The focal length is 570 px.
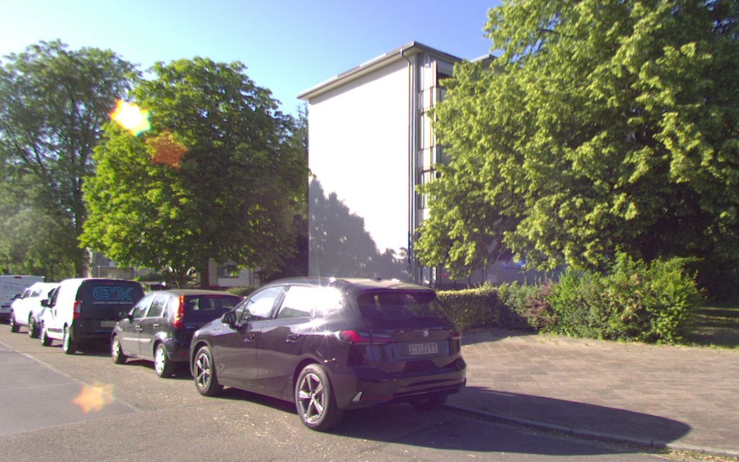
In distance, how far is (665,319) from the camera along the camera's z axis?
12.0 meters

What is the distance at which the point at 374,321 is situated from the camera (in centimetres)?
574

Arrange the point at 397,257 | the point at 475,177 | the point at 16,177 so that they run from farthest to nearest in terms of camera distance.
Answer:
1. the point at 16,177
2. the point at 397,257
3. the point at 475,177

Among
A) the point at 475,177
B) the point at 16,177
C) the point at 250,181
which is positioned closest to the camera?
the point at 475,177

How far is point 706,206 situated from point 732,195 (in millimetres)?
600

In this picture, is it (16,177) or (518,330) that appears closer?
(518,330)

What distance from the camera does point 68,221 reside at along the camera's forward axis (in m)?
48.9

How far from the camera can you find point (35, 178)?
48703 millimetres

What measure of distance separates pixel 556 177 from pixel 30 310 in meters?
15.8

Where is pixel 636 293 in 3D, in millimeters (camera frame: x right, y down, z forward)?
(6058, 1362, 12482)

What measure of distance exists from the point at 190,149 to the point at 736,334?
19682 millimetres

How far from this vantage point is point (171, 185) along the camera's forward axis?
22.8 metres

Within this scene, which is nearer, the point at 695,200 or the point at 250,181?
the point at 695,200

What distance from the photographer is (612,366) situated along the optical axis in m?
9.24

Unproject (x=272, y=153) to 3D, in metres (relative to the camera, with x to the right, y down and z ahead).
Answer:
(-3.96, -3.07, 24.29)

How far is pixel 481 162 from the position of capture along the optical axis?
58.7ft

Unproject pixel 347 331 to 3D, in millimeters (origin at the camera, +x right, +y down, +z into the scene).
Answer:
(-215, 969, 5645)

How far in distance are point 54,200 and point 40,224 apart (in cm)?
307

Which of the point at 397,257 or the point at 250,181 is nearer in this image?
the point at 250,181

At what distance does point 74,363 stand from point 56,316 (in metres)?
2.76

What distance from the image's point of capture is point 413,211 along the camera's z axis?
26599 millimetres

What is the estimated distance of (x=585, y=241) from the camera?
45.8ft

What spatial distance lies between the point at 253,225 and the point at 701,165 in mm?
18250
